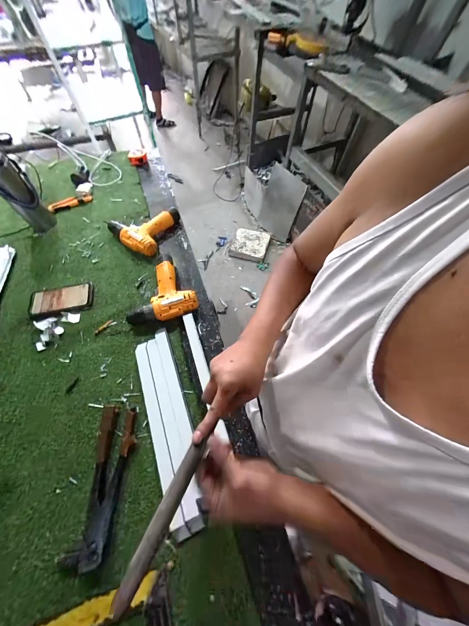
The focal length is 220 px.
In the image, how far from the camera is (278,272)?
416 millimetres

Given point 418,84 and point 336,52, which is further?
point 336,52

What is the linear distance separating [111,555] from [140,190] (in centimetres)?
99.3

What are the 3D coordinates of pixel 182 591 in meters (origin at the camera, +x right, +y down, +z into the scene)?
(-0.089, 0.473, 0.376)

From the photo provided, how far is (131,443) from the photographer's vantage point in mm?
466

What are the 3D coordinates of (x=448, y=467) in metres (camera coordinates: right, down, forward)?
(0.150, 0.108, 0.155)

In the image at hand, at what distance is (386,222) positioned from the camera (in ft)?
0.63

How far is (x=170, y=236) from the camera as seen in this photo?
2.419 ft

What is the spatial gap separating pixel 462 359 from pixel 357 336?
70 millimetres

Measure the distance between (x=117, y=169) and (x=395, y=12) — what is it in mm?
1755

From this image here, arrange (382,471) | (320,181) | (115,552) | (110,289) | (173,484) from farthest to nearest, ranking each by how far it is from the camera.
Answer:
(320,181) → (110,289) → (115,552) → (173,484) → (382,471)

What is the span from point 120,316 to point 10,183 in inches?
18.56

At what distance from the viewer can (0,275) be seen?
65.8cm

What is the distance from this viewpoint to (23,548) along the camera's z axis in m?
0.40

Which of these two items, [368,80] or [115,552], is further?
[368,80]

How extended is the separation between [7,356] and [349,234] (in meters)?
0.78

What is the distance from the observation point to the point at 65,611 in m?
0.35

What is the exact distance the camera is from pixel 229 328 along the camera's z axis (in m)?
1.50

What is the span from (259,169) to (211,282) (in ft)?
3.82

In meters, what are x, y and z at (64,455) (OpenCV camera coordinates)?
(-0.354, 0.297, 0.461)

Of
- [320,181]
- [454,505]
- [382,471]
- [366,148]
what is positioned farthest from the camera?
[320,181]

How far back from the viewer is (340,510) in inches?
10.69
